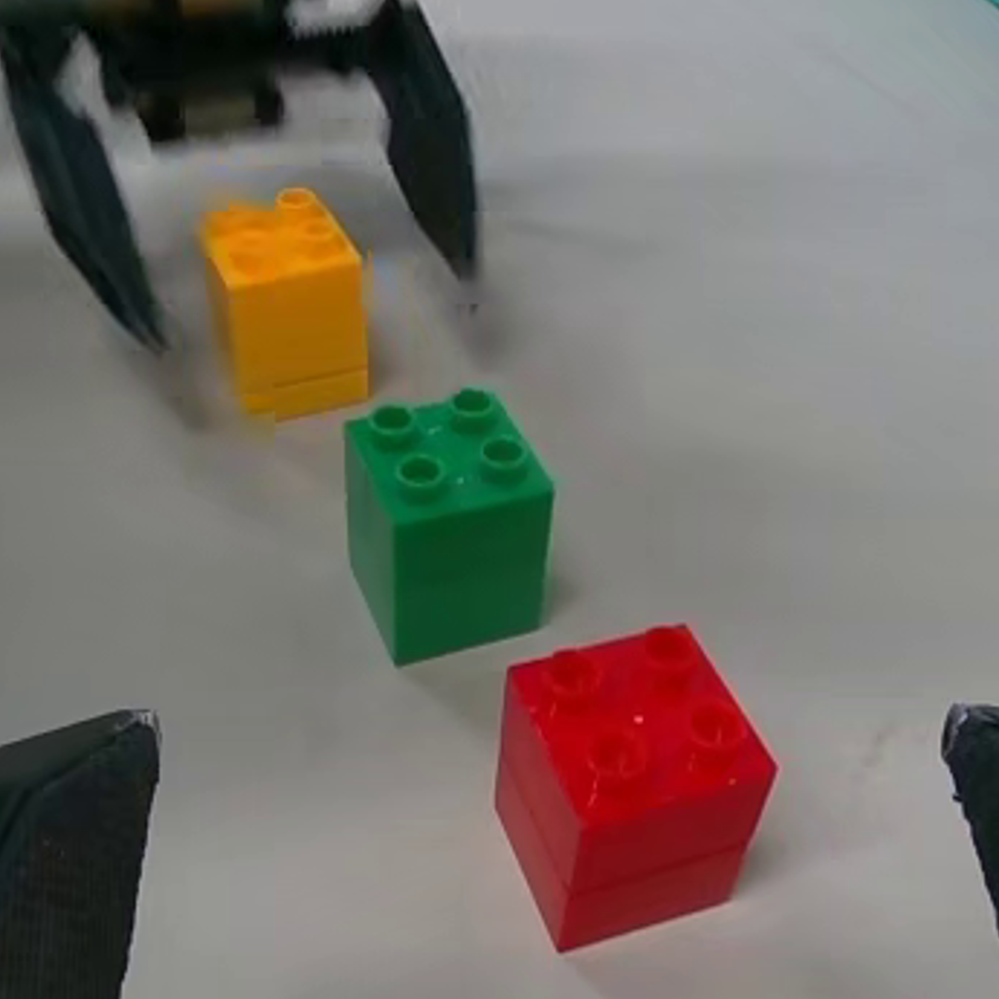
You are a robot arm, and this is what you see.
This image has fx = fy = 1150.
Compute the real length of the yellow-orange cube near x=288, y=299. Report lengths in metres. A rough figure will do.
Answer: About 0.05 m
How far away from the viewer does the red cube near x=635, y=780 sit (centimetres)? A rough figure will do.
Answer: About 15 cm
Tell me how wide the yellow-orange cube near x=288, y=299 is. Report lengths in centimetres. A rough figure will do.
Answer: About 3 cm
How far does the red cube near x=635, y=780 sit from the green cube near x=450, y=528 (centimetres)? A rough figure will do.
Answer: About 6 cm
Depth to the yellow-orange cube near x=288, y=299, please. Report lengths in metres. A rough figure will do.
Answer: About 0.24 m
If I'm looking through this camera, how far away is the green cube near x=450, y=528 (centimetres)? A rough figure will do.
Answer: About 20 cm
